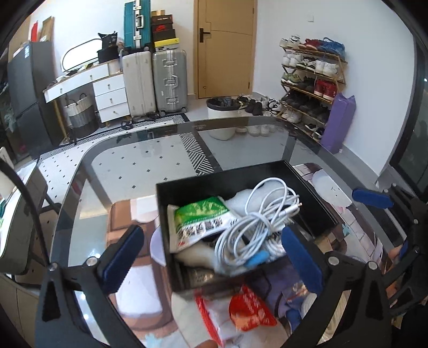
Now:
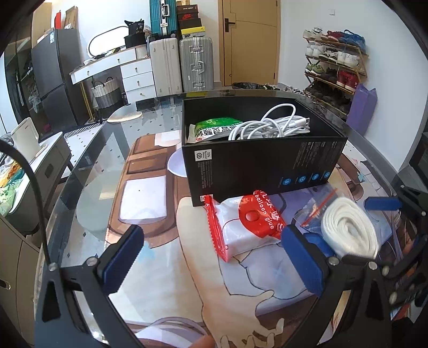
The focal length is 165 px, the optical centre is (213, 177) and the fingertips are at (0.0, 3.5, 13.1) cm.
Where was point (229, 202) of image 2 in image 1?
[218, 304]
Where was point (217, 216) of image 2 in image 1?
[210, 317]
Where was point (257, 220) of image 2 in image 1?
[245, 317]
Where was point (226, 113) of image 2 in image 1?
[208, 188]
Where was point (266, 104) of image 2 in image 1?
[251, 174]
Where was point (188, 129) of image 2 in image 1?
[167, 215]
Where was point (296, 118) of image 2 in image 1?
[286, 205]
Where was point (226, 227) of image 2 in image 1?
[220, 330]
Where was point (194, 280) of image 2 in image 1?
out of view
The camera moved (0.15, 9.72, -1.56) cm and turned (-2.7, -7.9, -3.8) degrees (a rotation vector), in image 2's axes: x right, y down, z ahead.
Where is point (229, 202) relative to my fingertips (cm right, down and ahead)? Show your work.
Same point in image 1: (218, 304)
Lens distortion: too large to triangulate
Depth ≈ 14.4 cm
Right of the camera = (x - centre x) · depth / focal length = (229 - 213) · 14.4 / 165 = 1.4 cm
Down from the camera = (y - centre y) · depth / focal length = (202 - 177) · 14.4 / 165 = 2.2 cm
From the fingertips = (right, down, depth) - fingertips = (1.4, 2.2, 14.4) - (0.0, 3.5, 13.1) = (1.4, -1.3, 1.3) cm
Between the fingers? no
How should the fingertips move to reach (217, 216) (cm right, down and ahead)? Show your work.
Same point in image 1: (210, 317)
Lens distortion: too large to triangulate
Depth ≈ 13.6 cm
Right of the camera = (x - centre x) · depth / focal length = (217 - 213) · 13.6 / 165 = 0.3 cm
Down from the camera = (y - centre y) · depth / focal length = (216 - 177) · 13.6 / 165 = 3.2 cm
From the fingertips = (right, down, depth) - fingertips = (0.3, 3.2, 13.6) - (0.0, 3.5, 13.1) = (0.3, -0.3, 0.5) cm
Between the fingers? maybe
